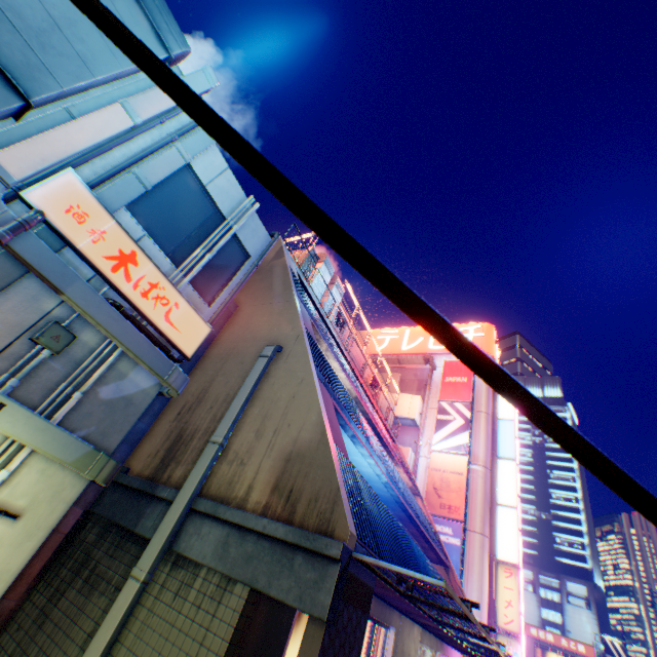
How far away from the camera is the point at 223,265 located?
6.49 meters

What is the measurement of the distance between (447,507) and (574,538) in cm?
5758

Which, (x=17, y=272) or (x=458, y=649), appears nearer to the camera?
(x=17, y=272)

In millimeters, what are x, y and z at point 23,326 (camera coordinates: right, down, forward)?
(-3544, -18, 3812)

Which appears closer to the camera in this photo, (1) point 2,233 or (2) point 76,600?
(1) point 2,233

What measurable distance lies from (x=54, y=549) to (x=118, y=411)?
372cm

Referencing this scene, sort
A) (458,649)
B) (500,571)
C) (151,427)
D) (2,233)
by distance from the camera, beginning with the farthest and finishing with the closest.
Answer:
(500,571) → (458,649) → (151,427) → (2,233)

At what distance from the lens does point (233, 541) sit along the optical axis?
475 cm

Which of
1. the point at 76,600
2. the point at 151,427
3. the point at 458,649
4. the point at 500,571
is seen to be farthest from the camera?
the point at 500,571

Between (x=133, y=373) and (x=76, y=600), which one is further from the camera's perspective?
(x=76, y=600)

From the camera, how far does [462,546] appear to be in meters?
21.2

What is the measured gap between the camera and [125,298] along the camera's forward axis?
4523mm

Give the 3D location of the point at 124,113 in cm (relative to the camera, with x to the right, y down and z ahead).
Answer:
(-283, -299, 457)

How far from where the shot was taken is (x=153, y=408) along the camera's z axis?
7664 millimetres

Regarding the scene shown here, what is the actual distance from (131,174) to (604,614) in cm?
8070

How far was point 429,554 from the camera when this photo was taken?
672 inches

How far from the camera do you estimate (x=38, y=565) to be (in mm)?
5758

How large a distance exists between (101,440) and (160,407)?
352 cm

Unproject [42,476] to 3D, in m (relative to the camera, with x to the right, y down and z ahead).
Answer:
(-3.38, 1.76, 3.89)

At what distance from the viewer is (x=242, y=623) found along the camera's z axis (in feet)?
13.5

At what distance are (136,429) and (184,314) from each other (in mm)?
3753

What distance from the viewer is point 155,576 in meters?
4.90

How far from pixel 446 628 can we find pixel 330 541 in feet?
22.0
